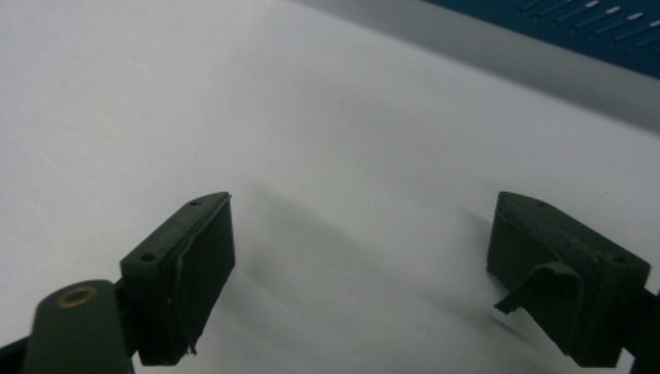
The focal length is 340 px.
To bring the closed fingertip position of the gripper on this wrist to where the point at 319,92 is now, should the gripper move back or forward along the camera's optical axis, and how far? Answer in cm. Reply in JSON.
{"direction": "forward", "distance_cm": 1.8}

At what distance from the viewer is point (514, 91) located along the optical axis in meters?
0.123

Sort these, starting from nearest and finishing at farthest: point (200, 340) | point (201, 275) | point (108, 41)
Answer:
point (201, 275)
point (200, 340)
point (108, 41)

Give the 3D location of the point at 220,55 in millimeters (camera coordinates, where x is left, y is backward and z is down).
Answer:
(46, -142, -56)

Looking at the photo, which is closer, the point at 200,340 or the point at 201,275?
the point at 201,275

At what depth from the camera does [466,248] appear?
0.347ft

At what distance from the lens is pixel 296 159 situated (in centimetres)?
12.2

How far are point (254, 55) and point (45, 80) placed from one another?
0.093 metres

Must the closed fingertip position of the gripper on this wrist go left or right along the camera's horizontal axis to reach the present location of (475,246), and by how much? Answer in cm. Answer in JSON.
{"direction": "right", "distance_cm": 3.7}

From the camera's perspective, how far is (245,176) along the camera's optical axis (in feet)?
0.397

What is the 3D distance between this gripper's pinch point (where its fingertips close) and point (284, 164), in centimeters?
3.0

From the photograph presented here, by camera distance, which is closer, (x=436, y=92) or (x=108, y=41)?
(x=436, y=92)

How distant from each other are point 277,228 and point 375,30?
3.54 inches

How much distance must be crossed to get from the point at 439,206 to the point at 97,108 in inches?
5.54

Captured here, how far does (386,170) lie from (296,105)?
0.043 metres

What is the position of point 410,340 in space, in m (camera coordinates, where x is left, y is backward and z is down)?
(-0.023, -0.098, 0.045)

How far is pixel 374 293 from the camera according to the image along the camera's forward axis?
0.104 m

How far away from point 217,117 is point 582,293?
12.3 centimetres

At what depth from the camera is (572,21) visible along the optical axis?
11.6 centimetres

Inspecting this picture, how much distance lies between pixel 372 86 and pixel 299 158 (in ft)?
0.131

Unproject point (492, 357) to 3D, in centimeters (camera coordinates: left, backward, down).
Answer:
(-4.6, -9.5, 4.8)

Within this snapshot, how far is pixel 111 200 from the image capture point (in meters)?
0.123

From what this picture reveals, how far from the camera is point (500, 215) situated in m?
0.082

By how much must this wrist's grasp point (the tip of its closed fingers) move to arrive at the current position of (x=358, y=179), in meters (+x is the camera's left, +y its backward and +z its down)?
(-0.001, -0.004, -0.009)

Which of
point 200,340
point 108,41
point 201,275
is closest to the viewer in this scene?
point 201,275

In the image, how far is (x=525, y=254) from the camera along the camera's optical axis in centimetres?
7.5
